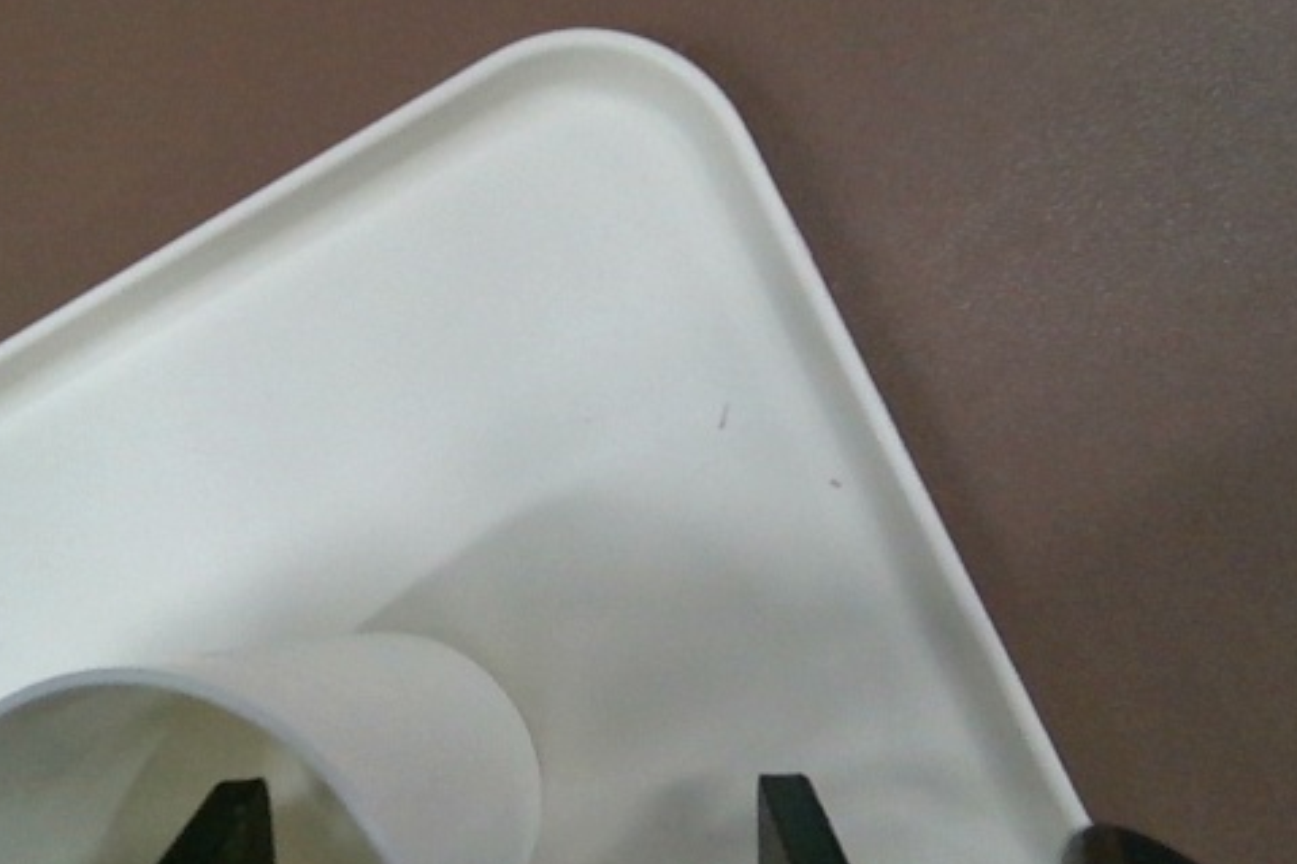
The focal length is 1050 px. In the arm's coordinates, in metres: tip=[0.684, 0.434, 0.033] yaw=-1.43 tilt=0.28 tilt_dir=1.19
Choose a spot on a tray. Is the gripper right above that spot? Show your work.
Tray: pixel (504, 385)
Going straight down, the gripper lands at: (511, 811)
Offset right in the picture ≈ -0.010 m
Offset up in the picture ≈ 0.068 m
Picture right, in the arm's axes = (cos(yaw), sin(yaw)) = (cos(-1.43), sin(-1.43)) = (0.140, -0.990)
Picture up, in the arm's axes = (-sin(yaw), cos(yaw)) = (0.990, 0.140)
Move = offset right · picture right + offset up · picture up = -0.010 · (0.140, -0.990) + 0.068 · (0.990, 0.140) = (0.066, 0.019) m
Target = tip + move = (0.684, 0.434) + (0.066, 0.019) = (0.750, 0.453) m
Length of the move = √(0.066² + 0.019²) = 0.069 m
Lined up (within 0.02 m)? 0.069 ≥ 0.02, so no
